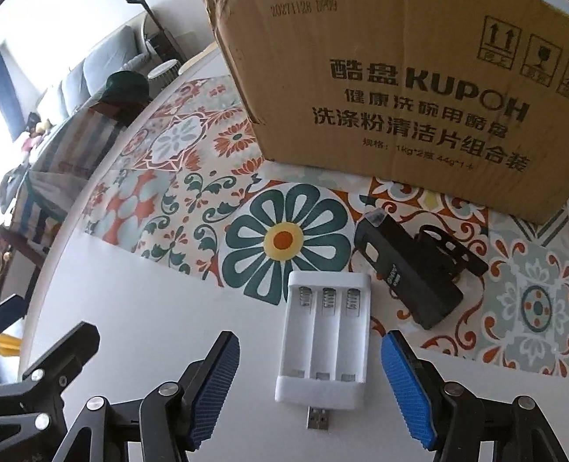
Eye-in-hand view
What's the depth to pixel (326, 176)?
roughly 205 mm
What's the depth to pixel (171, 142)?
roughly 295 mm
What's the depth to pixel (302, 185)?
roughly 205 mm
What's the depth to pixel (328, 302)?
roughly 145 mm
What's the depth to pixel (402, 247)?
roughly 132 mm
What's the depth to pixel (311, 413)?
roughly 122 mm
